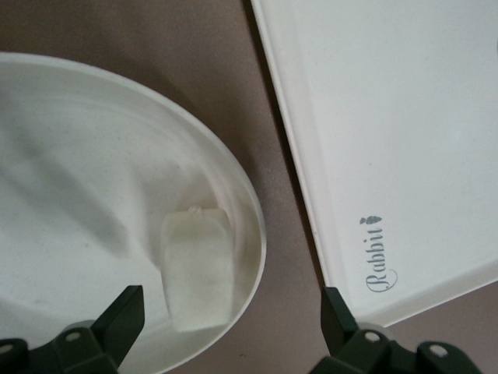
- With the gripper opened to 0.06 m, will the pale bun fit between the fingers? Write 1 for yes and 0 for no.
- 1
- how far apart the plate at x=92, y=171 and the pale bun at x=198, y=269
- About 0.074 m, straight-line.
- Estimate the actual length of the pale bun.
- Around 0.069 m, longest side.
